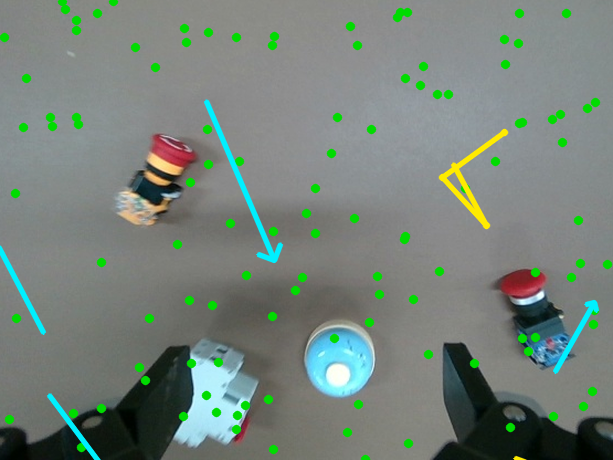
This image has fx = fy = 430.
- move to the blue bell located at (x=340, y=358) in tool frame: right by 9 mm, down by 101 mm and forward by 189 mm
